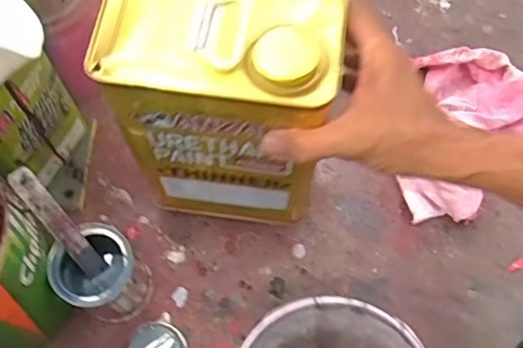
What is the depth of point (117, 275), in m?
0.504
